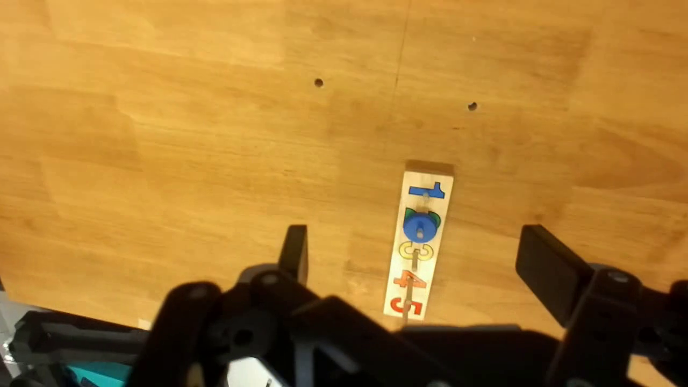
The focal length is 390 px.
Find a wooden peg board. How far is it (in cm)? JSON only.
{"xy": [421, 183], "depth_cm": 43.5}
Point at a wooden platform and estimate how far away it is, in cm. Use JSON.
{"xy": [180, 144], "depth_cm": 48.2}
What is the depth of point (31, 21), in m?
0.445
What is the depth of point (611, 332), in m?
0.086
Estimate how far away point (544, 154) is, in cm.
40.4
